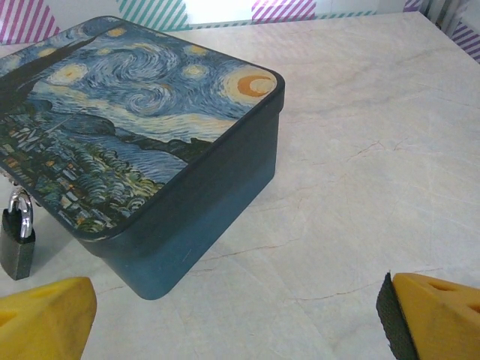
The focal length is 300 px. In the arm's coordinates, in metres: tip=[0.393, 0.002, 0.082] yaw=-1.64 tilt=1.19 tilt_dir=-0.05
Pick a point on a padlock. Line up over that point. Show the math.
Padlock: at (16, 238)
Going straight down, the gripper lands at: (246, 346)
Error right in the picture ~ -0.125 m
Error up in the picture ~ 0.047 m
Picture right, in the arm's axes = (cos(yaw), sin(yaw)) = (cos(-1.64), sin(-1.64)) = (-0.069, -0.998)
Picture up, in the arm's axes = (-sin(yaw), cos(yaw)) = (0.998, -0.069)
Move = error right * picture right + error up * picture up = -0.125 * (-0.069, -0.998) + 0.047 * (0.998, -0.069) = (0.056, 0.122) m
New position = tip + move = (0.393, 0.002) + (0.056, 0.122) = (0.449, 0.124) m
Distance to move = sqrt(0.056**2 + 0.122**2) = 0.134 m
Lined up before the move (within 0.02 m)? 0.134 >= 0.02, so no
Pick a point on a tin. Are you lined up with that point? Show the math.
Tin: at (142, 142)
Going straight down, the gripper lands at: (246, 346)
Error right in the picture ~ -0.044 m
Error up in the picture ~ 0.066 m
Picture right, in the arm's axes = (cos(yaw), sin(yaw)) = (cos(-1.64), sin(-1.64)) = (-0.069, -0.998)
Picture up, in the arm's axes = (-sin(yaw), cos(yaw)) = (0.998, -0.069)
Move = error right * picture right + error up * picture up = -0.044 * (-0.069, -0.998) + 0.066 * (0.998, -0.069) = (0.069, 0.039) m
New position = tip + move = (0.393, 0.002) + (0.069, 0.039) = (0.462, 0.041) m
Distance to move = sqrt(0.069**2 + 0.039**2) = 0.079 m
Lined up (within 0.02 m)? 0.079 >= 0.02, so no
